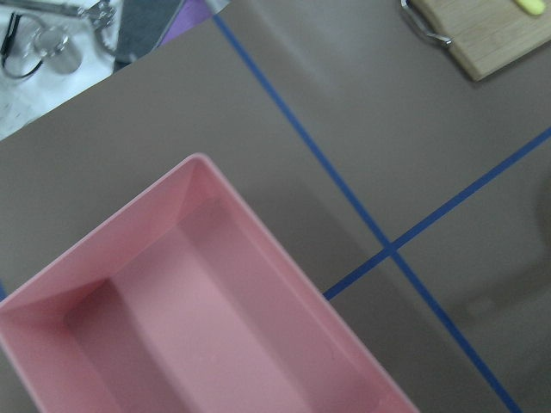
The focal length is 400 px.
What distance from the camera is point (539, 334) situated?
443mm

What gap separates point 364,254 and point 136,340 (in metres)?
0.275

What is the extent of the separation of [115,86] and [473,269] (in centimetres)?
50.5

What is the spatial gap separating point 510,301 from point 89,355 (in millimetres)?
474

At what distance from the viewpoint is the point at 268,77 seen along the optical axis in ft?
1.753

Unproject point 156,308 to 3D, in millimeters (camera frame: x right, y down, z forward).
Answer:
(-135, 112, 452)

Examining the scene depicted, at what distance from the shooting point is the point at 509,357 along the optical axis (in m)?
0.437

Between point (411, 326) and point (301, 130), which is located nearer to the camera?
point (411, 326)

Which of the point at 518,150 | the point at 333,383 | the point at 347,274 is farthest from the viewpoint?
the point at 518,150

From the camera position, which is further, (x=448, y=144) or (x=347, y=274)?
(x=448, y=144)

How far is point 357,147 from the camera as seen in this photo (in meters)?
0.506

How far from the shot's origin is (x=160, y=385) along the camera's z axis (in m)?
0.430

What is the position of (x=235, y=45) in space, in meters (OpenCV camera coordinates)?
(-0.055, -0.224, 0.548)

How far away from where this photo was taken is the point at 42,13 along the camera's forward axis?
66.7 cm

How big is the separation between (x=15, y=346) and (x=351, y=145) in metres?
0.416

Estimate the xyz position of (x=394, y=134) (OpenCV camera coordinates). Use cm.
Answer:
(15.1, -9.4, 51.0)

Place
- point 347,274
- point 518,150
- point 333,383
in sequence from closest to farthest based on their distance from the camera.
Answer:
1. point 333,383
2. point 347,274
3. point 518,150

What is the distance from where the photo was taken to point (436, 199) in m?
0.486

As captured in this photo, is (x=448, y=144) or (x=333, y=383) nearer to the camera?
(x=333, y=383)

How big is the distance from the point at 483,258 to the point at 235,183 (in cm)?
30.6

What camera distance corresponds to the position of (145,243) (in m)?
0.461

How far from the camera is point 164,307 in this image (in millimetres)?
452

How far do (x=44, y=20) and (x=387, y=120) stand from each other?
1.904ft
